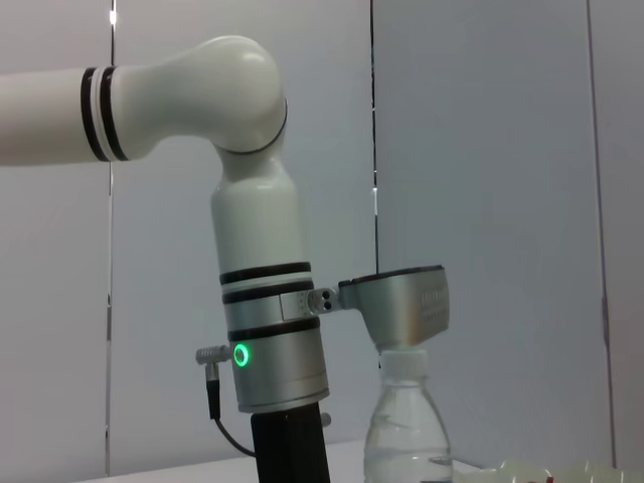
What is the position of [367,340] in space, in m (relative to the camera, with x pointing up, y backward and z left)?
(-0.155, -0.963, -0.061)

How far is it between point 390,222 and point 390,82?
224 millimetres

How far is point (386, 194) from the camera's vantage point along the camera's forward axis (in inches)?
38.13

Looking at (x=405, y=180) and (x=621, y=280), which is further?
(x=405, y=180)

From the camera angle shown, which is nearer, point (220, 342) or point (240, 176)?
point (240, 176)

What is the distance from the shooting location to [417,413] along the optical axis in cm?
40.9

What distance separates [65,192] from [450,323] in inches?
21.13

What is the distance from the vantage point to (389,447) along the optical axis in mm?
403

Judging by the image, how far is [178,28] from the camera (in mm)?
875

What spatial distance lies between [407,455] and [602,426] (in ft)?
1.10

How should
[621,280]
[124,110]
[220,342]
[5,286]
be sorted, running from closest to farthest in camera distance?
[124,110] < [621,280] < [5,286] < [220,342]

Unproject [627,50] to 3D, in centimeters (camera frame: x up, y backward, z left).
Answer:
(19.4, -62.2, -30.1)

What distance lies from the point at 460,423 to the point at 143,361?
0.43m

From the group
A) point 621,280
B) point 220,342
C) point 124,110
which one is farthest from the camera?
point 220,342

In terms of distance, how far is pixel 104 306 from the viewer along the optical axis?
0.81 m

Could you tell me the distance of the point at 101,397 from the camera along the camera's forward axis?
2.620 feet

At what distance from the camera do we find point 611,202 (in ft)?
2.08

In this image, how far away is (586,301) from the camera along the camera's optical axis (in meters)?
0.66

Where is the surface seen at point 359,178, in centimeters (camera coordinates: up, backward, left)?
(10.4, -98.1, -5.0)

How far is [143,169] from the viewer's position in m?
0.84

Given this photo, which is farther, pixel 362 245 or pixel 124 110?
pixel 362 245

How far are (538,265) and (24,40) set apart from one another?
696 mm

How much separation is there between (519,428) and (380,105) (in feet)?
1.75
